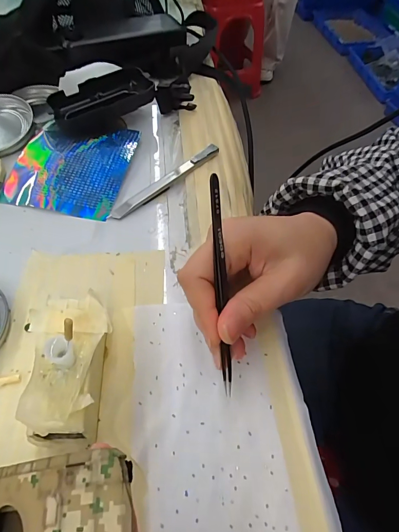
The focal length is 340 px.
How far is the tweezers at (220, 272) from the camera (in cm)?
20.0
